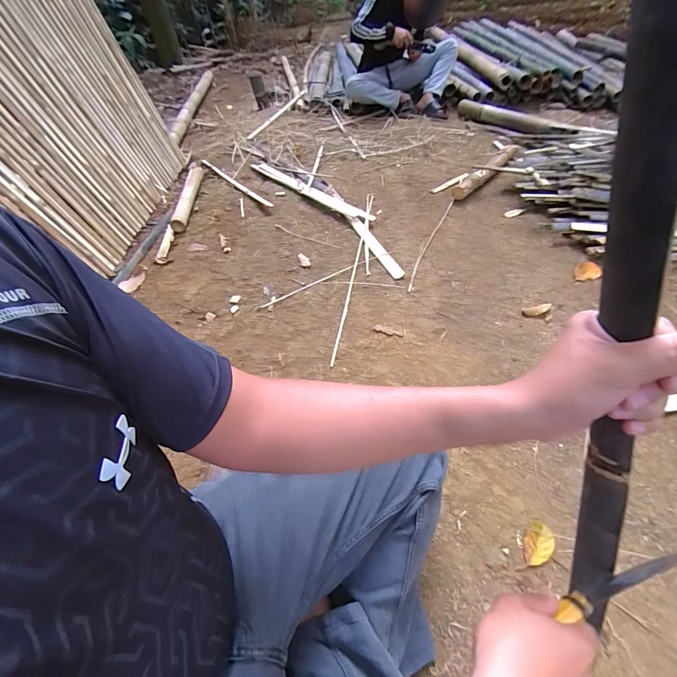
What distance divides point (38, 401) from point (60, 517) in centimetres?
6.2

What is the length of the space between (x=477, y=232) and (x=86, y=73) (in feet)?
5.834

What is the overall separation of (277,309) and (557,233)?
1.060m

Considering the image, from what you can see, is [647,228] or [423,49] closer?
[647,228]

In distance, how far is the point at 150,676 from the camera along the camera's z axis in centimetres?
23.5

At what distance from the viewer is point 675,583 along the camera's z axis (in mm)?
601

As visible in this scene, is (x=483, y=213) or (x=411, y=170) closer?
(x=483, y=213)

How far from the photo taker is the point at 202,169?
6.278ft

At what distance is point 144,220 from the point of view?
1547 millimetres

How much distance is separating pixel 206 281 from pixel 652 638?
4.457ft

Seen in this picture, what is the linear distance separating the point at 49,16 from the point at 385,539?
7.072ft

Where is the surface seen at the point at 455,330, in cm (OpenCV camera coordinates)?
(34.4, -2.5, 102.3)

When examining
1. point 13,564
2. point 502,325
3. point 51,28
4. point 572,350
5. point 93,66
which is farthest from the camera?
point 93,66

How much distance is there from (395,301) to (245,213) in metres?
0.915

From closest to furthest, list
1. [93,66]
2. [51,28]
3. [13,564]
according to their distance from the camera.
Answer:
[13,564]
[51,28]
[93,66]

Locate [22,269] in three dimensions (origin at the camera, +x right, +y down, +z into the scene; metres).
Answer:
(-0.184, -0.040, 0.203)

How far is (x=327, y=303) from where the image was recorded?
113.0 centimetres

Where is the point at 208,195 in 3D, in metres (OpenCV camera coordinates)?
(-0.644, -0.709, 1.733)

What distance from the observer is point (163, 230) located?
156.3 centimetres

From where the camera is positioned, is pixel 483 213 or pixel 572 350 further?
pixel 483 213

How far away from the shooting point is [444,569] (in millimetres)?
624

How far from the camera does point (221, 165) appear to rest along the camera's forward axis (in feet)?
6.602

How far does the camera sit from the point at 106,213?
137.9 cm
